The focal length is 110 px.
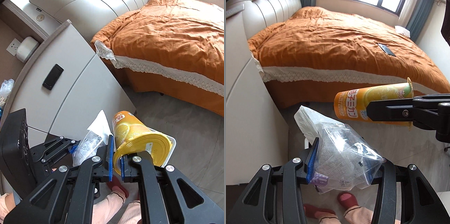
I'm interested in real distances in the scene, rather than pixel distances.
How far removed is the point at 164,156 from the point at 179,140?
69.1 cm

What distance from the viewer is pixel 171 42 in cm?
33.5

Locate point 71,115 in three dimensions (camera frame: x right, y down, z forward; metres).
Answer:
(-0.142, 0.010, 0.355)

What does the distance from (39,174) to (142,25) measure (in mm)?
753

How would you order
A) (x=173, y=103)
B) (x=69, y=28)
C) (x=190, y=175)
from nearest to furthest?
(x=69, y=28), (x=190, y=175), (x=173, y=103)

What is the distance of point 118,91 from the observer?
53.0 centimetres

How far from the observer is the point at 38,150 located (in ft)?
0.44

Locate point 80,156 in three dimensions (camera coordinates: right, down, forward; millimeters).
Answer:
(-46, 64, 140)

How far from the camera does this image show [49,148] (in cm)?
14.6

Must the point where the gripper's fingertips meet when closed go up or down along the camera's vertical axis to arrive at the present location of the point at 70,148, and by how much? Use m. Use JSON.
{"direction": "down", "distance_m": 0.021}

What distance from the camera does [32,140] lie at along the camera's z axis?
25.4 cm

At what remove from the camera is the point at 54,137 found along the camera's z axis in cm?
32.3

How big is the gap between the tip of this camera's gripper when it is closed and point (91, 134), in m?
0.05

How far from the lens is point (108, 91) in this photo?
1.539 ft

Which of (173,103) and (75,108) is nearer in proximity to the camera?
(75,108)

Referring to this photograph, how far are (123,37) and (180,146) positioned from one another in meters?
0.78

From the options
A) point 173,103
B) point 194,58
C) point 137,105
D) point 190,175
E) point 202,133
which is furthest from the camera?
point 137,105

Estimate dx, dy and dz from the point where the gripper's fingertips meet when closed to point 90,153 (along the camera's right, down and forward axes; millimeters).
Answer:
(-38, 20, 8)

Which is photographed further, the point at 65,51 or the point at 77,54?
the point at 77,54

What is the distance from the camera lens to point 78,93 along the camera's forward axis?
0.35 m

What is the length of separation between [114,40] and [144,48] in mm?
197

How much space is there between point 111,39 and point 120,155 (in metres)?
0.63

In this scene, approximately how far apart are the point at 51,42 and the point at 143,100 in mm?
792

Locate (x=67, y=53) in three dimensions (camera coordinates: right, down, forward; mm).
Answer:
(-134, -175, 261)

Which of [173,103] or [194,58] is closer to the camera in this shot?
[194,58]

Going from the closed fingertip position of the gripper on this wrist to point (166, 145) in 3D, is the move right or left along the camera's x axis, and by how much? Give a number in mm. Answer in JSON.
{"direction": "right", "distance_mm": 42}

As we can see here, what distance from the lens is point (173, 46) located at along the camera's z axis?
0.33 m
